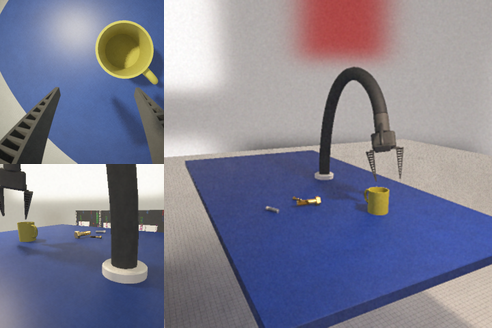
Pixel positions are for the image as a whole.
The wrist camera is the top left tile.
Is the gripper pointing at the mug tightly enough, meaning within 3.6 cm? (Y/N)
N.

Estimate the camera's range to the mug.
19.7 cm.

